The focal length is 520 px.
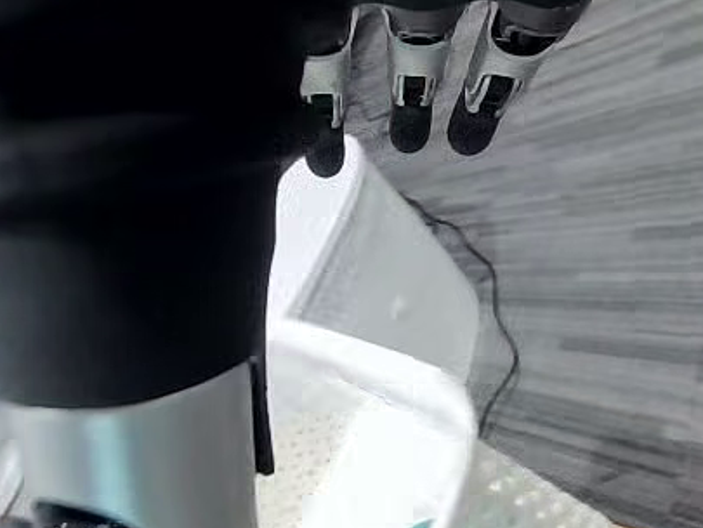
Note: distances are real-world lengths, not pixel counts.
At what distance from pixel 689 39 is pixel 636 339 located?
20.51 inches

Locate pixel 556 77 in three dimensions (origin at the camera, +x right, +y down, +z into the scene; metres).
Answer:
(0.420, -0.384, 1.085)

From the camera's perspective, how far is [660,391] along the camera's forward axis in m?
0.64

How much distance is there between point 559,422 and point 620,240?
0.921ft

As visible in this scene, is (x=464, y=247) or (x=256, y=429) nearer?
(x=256, y=429)

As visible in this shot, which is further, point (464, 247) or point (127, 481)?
point (464, 247)

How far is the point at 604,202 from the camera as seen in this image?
0.83 meters

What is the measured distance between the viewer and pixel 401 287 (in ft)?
2.71

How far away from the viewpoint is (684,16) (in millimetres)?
889

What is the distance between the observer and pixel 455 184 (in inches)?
46.39

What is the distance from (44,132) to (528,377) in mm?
818

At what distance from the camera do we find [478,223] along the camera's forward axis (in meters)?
1.05

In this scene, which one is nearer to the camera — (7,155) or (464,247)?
(7,155)

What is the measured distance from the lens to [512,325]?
2.817 feet

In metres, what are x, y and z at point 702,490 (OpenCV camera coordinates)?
(0.371, 0.240, 0.561)

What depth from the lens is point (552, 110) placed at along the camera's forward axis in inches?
41.07

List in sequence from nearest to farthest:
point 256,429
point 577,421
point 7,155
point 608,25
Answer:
1. point 7,155
2. point 256,429
3. point 577,421
4. point 608,25

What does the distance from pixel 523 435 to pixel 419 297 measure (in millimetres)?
251

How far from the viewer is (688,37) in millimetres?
864

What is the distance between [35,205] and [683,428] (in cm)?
71.6

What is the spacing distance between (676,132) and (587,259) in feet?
0.75

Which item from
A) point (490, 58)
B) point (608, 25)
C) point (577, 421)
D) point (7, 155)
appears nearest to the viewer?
point (7, 155)

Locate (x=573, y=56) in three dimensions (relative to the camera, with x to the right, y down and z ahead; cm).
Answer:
(45.0, -42.1, 107.2)
